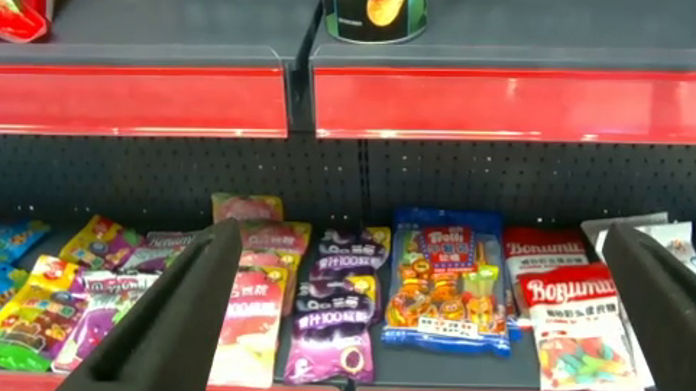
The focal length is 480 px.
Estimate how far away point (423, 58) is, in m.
0.274
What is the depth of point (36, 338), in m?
0.642
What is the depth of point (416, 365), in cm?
59.1
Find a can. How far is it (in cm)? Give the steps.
Pixel: (372, 16)
Edge pixels: (324, 16), (426, 16)
Apparent span = 426 - 324 = 102 px
Actual span: about 6.3 cm
Depth = focal length * actual span / apparent span = 480 * 6.3 / 102 = 29.6 cm
